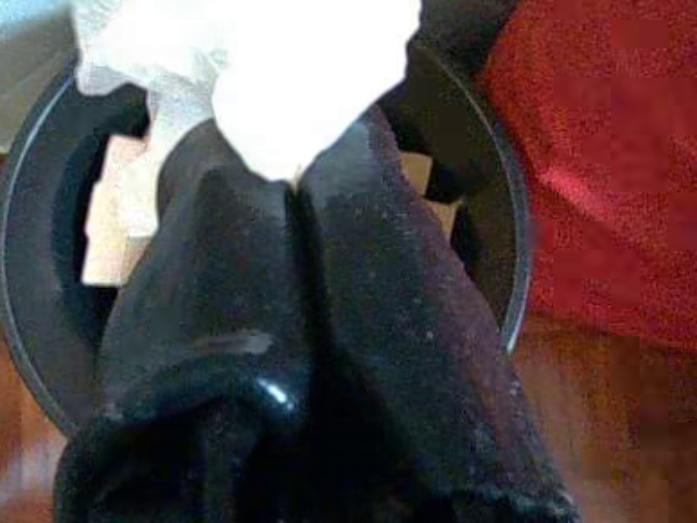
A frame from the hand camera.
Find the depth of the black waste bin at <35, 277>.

That's 16.0in.

